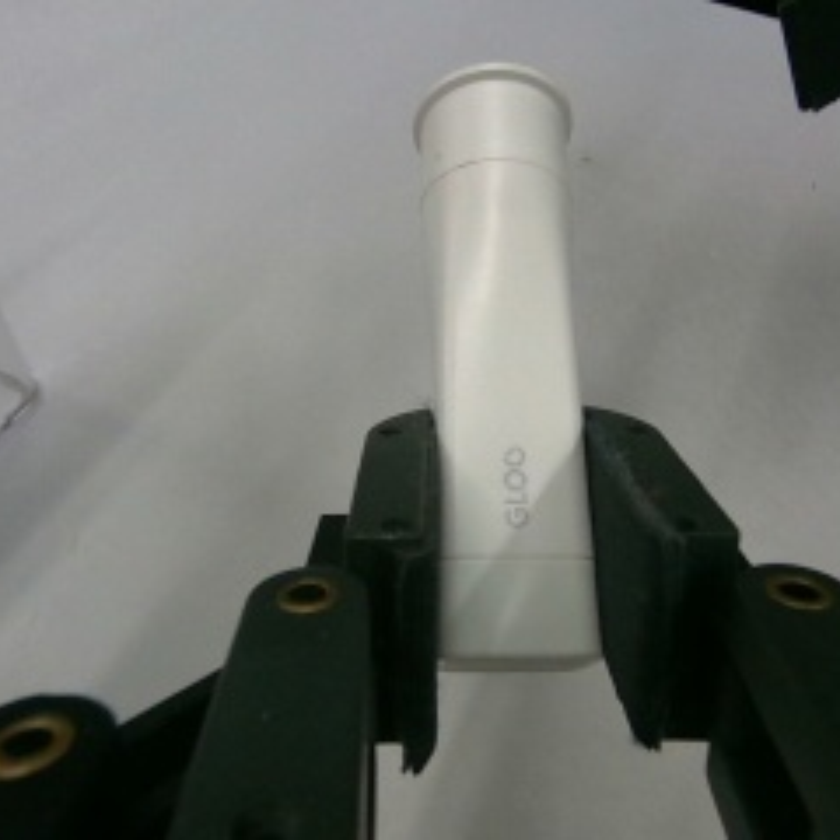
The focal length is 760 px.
Query: Tell me the distance between the camera and the white GLOO glue stick located at 519,614. Use m. Reply in plain English.
Result: Estimated at 0.078 m.
Query: I'm curious how wide the white GLOO glue stick located at 519,614 is. Use m. Reply in plain English.
Result: Around 0.016 m across.
